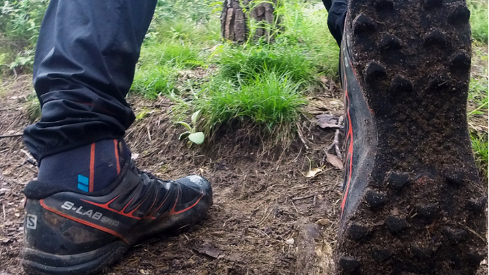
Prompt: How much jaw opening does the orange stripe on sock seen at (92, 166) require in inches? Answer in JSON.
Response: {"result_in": 0.2}

